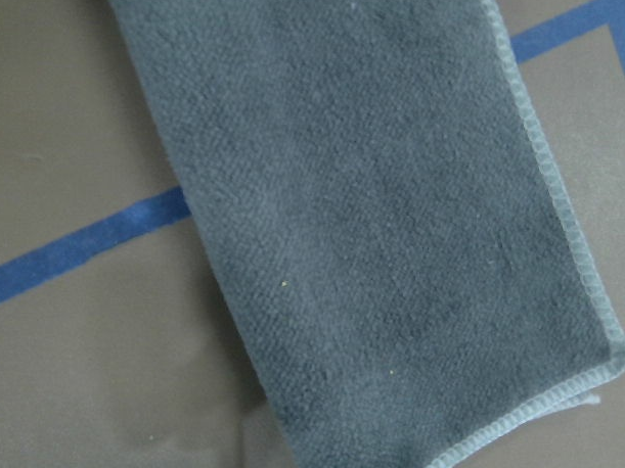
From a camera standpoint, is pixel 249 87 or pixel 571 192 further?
pixel 571 192

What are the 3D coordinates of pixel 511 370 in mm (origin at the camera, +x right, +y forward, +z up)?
(71, 168, -48)

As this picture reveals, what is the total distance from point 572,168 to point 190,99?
13.6 centimetres

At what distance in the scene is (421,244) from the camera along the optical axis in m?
0.16

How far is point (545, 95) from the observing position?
0.558 ft

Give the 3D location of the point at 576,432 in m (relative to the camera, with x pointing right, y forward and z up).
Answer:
(0.102, 0.182, -0.077)

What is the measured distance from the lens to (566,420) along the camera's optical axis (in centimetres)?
18.1

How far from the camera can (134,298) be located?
0.15 m

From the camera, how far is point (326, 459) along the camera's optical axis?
0.509ft

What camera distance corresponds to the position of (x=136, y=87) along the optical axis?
14.4cm

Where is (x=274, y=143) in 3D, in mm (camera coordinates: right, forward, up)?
(-12, 149, 28)

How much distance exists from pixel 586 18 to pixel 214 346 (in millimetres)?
177

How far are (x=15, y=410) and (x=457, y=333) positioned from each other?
0.14 m

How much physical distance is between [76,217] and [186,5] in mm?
71

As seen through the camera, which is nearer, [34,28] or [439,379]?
[34,28]

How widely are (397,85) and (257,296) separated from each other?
3.24 inches

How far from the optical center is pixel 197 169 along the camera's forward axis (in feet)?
0.47

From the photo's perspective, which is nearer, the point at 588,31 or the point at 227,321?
the point at 227,321

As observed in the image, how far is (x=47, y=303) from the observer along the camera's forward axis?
0.14 meters

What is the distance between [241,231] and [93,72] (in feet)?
0.21

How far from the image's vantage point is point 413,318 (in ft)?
0.52
